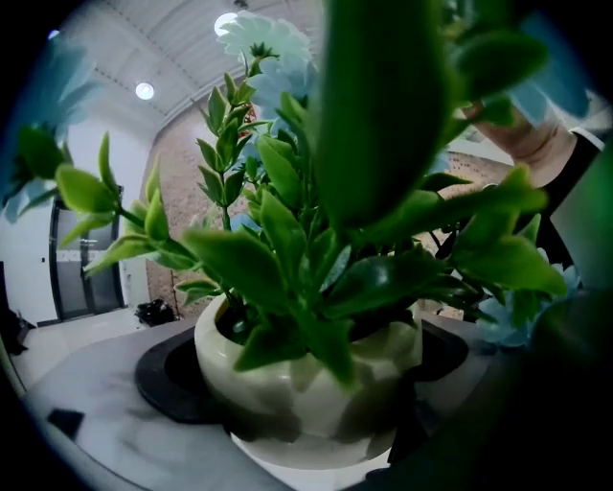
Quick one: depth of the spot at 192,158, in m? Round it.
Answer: 2.05 metres
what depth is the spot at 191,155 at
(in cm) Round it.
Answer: 207 centimetres
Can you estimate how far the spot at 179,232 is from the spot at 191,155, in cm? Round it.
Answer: 150 centimetres
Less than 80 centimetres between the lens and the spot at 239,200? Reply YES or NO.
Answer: NO
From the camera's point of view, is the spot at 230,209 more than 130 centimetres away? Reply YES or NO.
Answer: YES
